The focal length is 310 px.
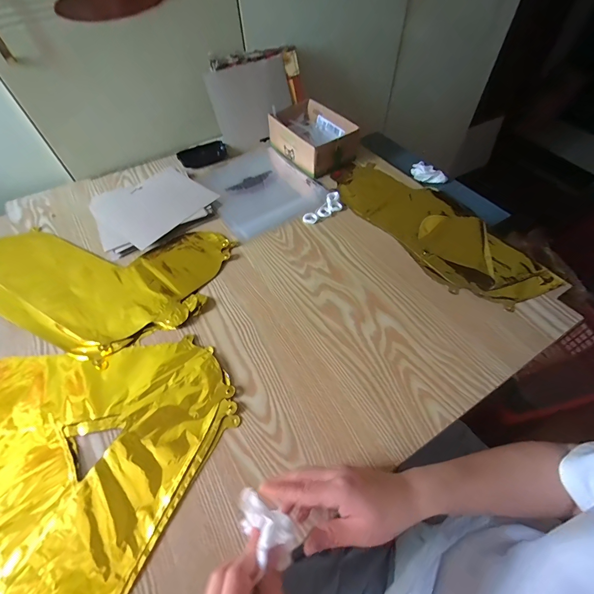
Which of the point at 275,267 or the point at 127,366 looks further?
the point at 275,267

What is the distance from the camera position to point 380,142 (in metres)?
0.800

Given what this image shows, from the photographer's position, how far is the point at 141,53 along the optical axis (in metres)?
0.596

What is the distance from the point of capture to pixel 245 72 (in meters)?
0.686

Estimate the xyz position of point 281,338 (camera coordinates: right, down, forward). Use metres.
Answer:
(-0.023, 0.061, 0.454)

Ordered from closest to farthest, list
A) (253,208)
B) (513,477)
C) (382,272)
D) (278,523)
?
(278,523) → (513,477) → (382,272) → (253,208)

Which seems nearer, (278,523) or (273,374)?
(278,523)

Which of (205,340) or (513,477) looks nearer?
(513,477)

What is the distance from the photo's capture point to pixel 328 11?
0.882 meters

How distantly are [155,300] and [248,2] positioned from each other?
1.040 meters

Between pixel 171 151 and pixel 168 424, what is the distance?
0.624 metres

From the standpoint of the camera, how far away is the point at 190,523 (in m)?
0.329

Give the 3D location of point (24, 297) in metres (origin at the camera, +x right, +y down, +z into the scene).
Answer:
(-0.449, 0.000, 0.506)

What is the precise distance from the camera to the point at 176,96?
0.662m

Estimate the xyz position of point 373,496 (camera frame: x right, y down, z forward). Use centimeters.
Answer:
(6.7, 17.4, 26.8)

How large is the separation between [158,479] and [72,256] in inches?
17.19

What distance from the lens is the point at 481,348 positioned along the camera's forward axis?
0.437 metres

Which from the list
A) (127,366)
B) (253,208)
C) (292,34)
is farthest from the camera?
(292,34)

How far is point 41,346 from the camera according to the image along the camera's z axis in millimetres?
456

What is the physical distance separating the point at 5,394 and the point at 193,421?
268 millimetres

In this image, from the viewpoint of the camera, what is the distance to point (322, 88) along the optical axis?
1.124 m

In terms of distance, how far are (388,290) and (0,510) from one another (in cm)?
55.5

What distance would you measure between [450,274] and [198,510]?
0.486m
